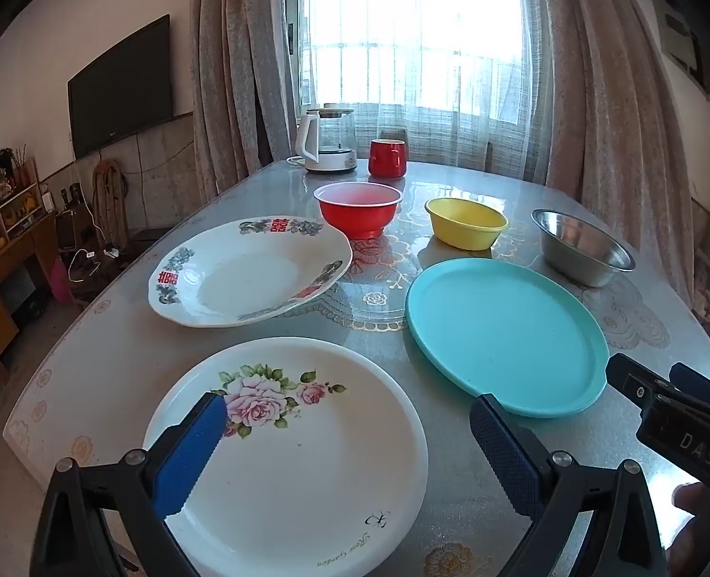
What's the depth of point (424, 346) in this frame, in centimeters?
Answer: Roughly 20.2 cm from the viewpoint.
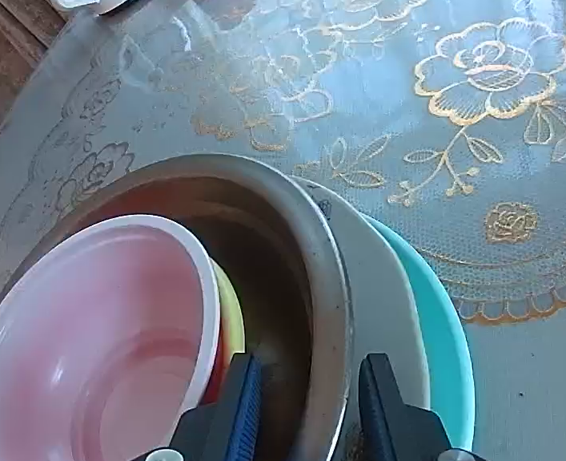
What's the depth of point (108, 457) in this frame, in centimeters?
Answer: Roughly 16.6 cm from the viewpoint.
